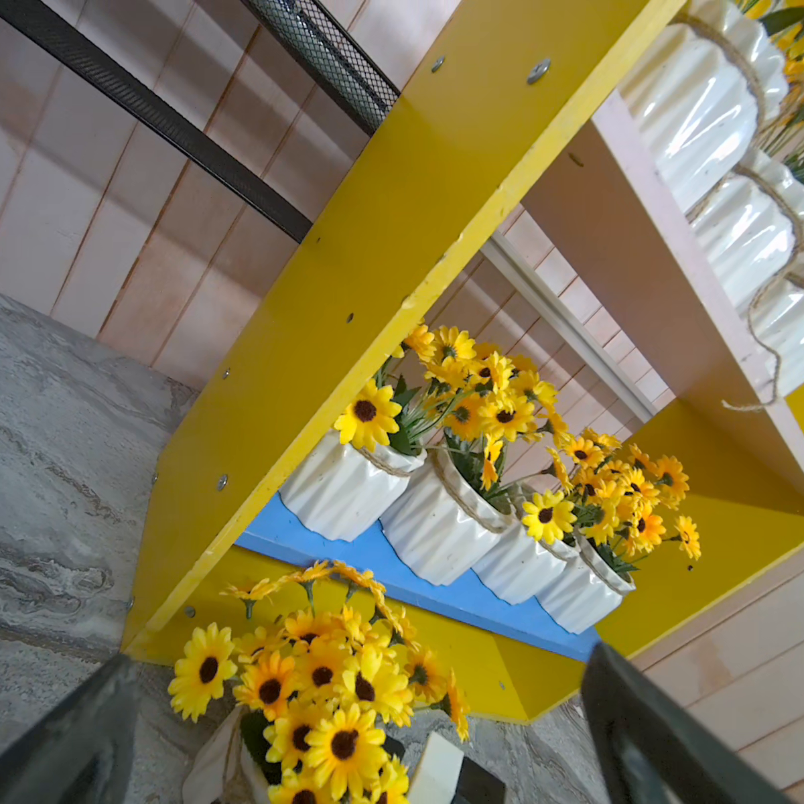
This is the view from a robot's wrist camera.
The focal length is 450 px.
whats the distance gripper tips -> the blue board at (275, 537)
Reply in plain English.
Distance is 7.7 inches.
